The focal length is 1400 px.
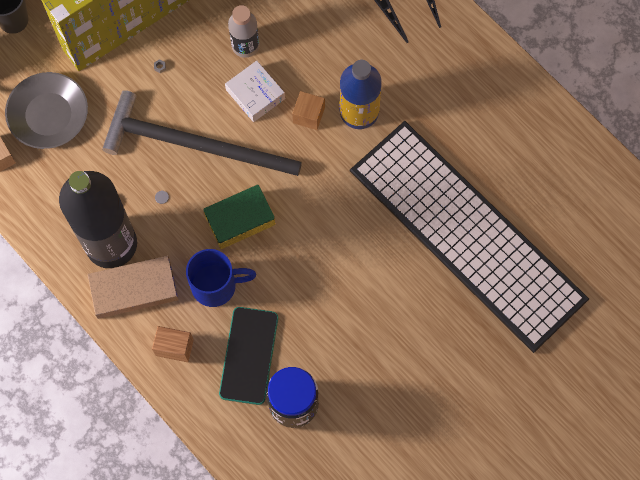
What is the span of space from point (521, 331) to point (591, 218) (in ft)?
0.774

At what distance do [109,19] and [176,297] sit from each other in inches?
19.01

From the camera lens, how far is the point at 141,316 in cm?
230.0

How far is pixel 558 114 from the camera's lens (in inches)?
94.53

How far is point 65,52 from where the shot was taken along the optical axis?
2430 mm

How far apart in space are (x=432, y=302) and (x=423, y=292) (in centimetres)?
2.2

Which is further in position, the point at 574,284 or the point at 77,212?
the point at 574,284

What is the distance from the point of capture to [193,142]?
2.365 meters

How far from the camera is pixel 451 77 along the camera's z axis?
242.3 cm

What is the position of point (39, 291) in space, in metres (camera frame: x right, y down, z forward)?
(-0.590, 0.108, 2.938)

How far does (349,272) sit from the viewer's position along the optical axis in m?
2.320

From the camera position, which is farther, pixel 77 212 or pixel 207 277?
pixel 207 277

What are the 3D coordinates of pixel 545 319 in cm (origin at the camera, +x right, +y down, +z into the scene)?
(36.7, 13.0, 227.5)

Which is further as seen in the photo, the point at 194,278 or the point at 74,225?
the point at 194,278

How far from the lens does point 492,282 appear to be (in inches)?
90.35

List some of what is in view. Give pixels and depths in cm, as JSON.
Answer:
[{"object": "box", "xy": [132, 287], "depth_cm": 228.7}]

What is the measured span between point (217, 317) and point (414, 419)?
36.3 cm

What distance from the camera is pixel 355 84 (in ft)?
7.411
